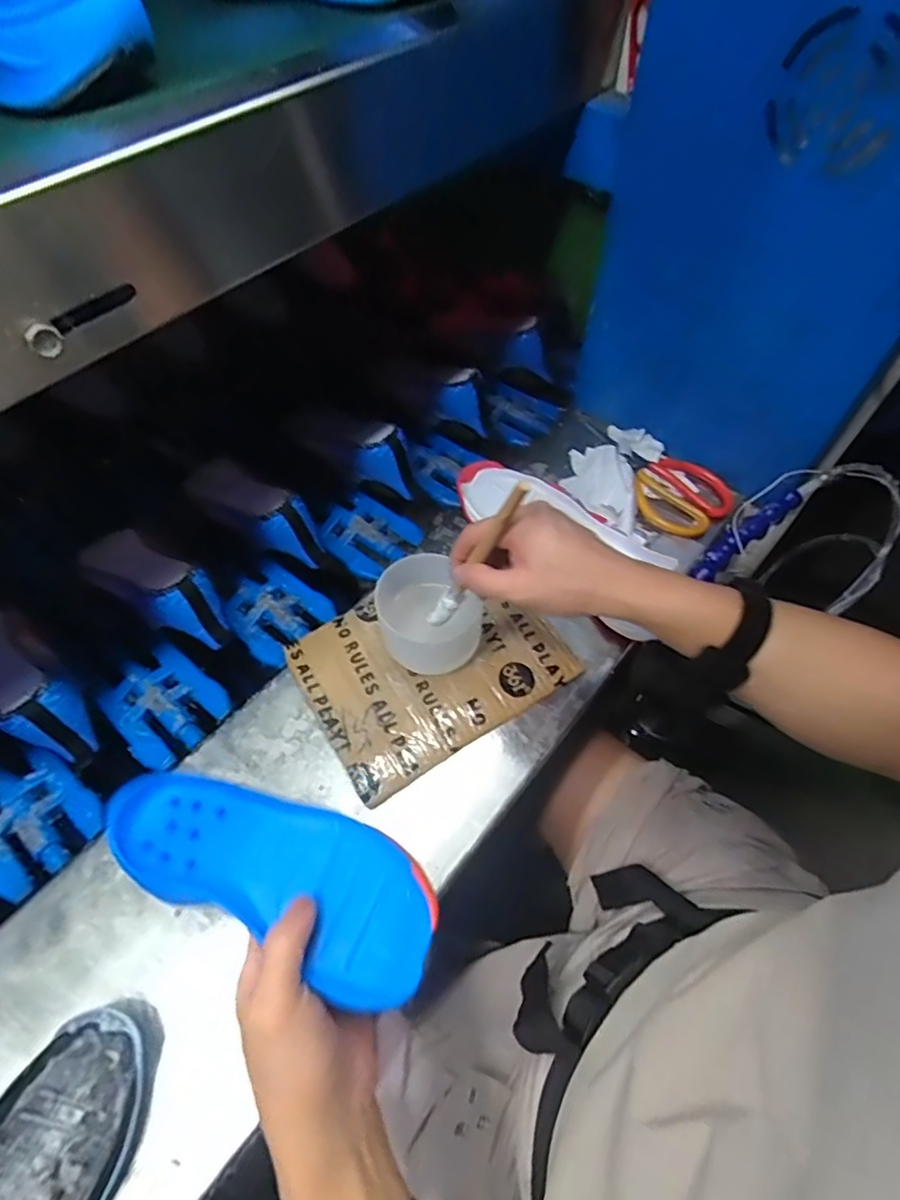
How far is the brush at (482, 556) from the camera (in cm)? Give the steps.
Edge pixels: (526, 485), (434, 626)
Real size across the view ≈ 12.8 cm
Apparent size = sqrt((526 - 434)^2 + (626 - 485)^2) = 168 px
Focal length ≈ 580 px
Depth = focal length * real size / apparent size = 580 * 12.8 / 168 = 44.2 cm
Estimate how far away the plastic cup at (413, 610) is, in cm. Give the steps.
Edge pixels: (428, 553), (428, 676)
Real size across the view ≈ 11.1 cm
Apparent size = 676 - 553 = 123 px
Depth = focal length * real size / apparent size = 580 * 11.1 / 123 = 52.3 cm
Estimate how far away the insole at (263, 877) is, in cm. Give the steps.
Edge pixels: (119, 790), (422, 981)
Real size across the view ≈ 22.3 cm
Apparent size = sqrt((422 - 119)^2 + (981 - 790)^2) = 358 px
Depth = focal length * real size / apparent size = 580 * 22.3 / 358 = 36.1 cm
